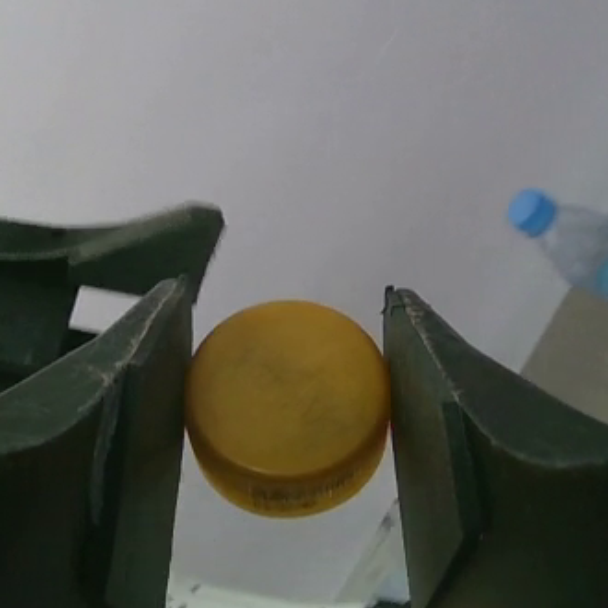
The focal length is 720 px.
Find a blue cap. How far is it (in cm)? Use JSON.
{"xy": [533, 209], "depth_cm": 50.7}
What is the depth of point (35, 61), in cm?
70.9
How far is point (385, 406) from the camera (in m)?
0.124
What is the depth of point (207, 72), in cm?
74.3
